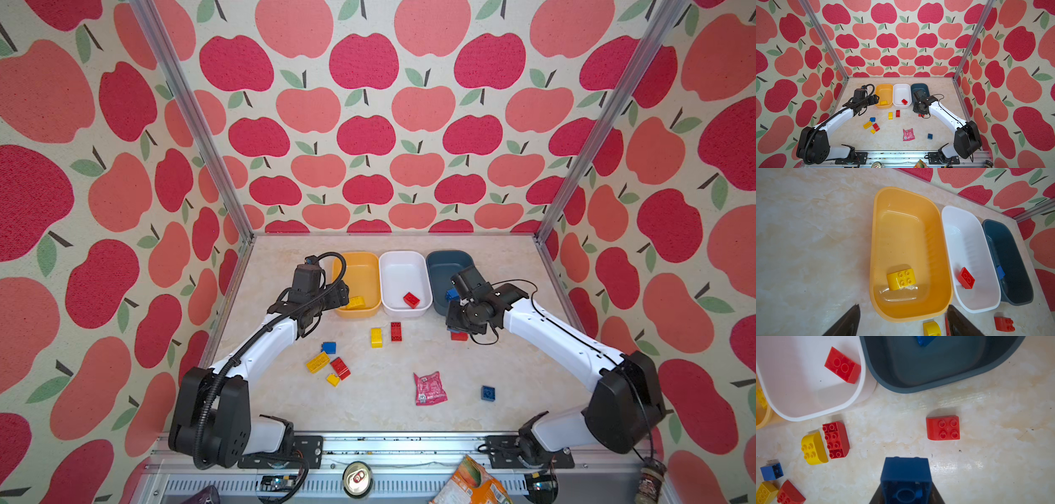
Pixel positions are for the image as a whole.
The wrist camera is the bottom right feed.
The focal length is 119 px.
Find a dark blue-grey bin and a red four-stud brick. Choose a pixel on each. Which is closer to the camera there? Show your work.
Dark blue-grey bin: pixel (880, 379), depth: about 13.5 cm
Red four-stud brick: pixel (943, 428), depth: about 17.5 cm
Depths: 13.5 < 17.5
Closer to the camera: dark blue-grey bin
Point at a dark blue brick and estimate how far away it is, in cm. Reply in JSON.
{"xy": [906, 478], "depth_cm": 6.8}
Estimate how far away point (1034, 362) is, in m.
0.158
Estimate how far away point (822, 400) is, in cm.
22.8
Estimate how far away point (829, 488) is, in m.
0.262
